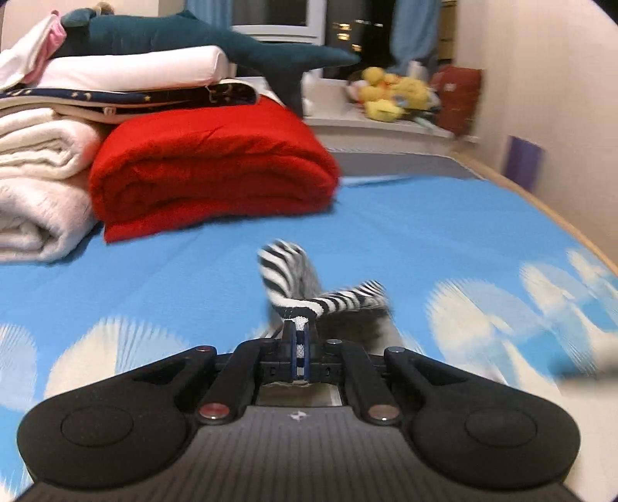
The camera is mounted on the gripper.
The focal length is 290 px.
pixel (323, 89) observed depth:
163cm
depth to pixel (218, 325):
40cm
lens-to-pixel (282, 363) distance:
10cm
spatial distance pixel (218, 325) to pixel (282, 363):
33cm
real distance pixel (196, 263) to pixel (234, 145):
23cm
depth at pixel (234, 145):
50cm
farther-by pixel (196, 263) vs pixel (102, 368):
21cm
